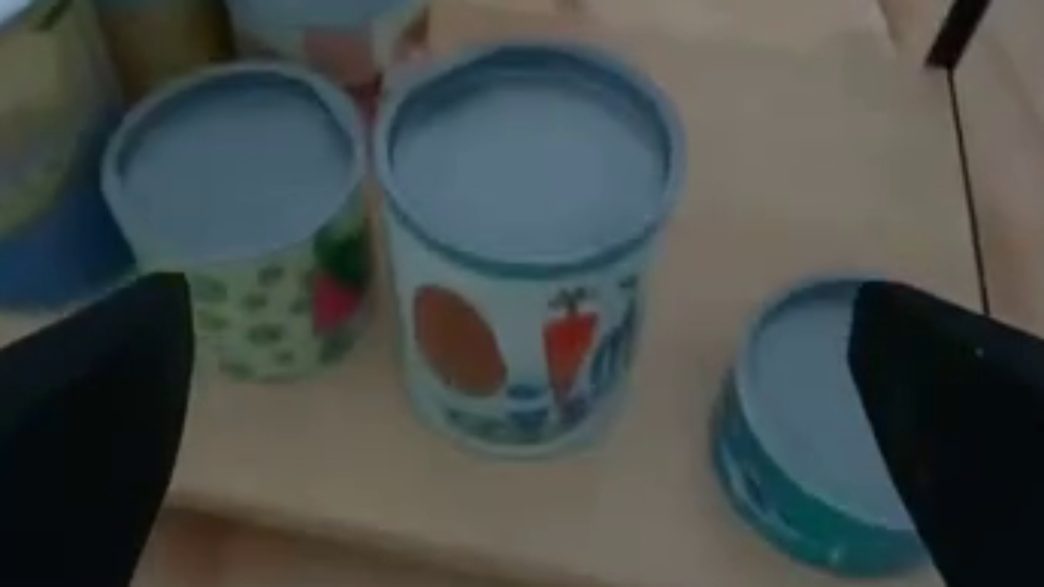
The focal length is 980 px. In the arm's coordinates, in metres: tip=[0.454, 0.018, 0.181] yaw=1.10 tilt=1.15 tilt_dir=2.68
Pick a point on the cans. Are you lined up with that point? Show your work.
Cans: pixel (518, 340)
Where the gripper would land if lowered vertically: below the image
Gap right in the image ≈ 0.000 m
Gap up in the image ≈ 0.059 m
Image right, in the arm's axes = (cos(yaw), sin(yaw)) = (cos(1.10), sin(1.10)) = (0.454, 0.891)
Image up, in the arm's axes = (-sin(yaw), cos(yaw)) = (-0.891, 0.454)
Move = gap right * image right + gap up * image up = 0.000 * (0.454, 0.891) + 0.059 * (-0.891, 0.454) = (-0.053, 0.027) m
New position = tip + move = (0.454, 0.018) + (-0.053, 0.027) = (0.401, 0.045) m
Distance to move = sqrt((-0.053)^2 + 0.027^2) = 0.059 m
Lined up (within 0.02 m)? 0.059 >= 0.02, so no
